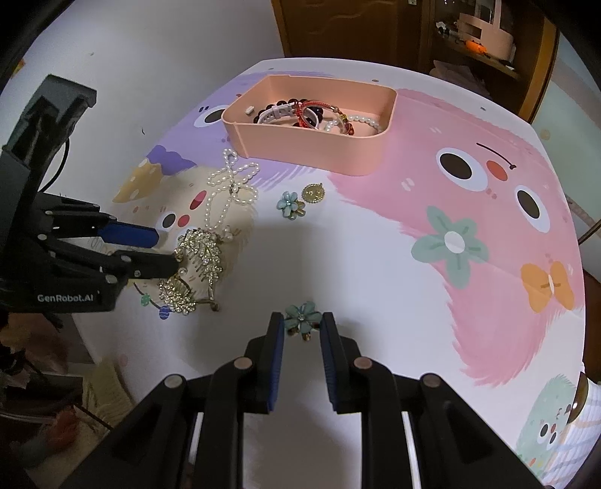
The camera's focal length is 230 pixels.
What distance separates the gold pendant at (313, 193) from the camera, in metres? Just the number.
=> 0.197
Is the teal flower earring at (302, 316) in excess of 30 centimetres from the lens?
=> nope
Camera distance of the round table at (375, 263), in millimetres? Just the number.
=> 166
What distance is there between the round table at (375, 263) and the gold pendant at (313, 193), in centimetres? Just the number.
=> 8.2
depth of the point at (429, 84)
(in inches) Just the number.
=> 11.3
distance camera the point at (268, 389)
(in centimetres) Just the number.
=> 6.9
